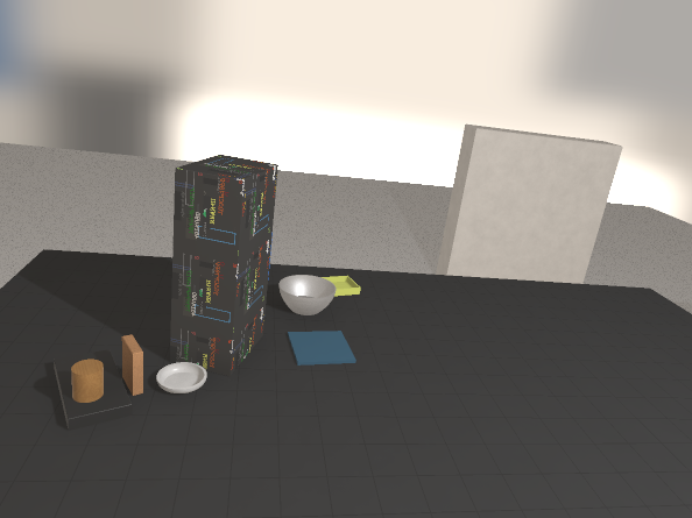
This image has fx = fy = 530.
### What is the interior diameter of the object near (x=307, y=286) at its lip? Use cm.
9 centimeters

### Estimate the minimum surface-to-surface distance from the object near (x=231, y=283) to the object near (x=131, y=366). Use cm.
5 centimeters

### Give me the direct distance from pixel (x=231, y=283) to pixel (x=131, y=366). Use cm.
15 centimeters

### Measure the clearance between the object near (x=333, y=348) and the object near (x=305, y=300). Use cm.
5 centimeters

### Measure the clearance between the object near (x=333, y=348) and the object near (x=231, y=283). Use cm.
4 centimeters

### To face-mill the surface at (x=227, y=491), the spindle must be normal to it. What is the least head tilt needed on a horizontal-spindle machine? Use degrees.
90°

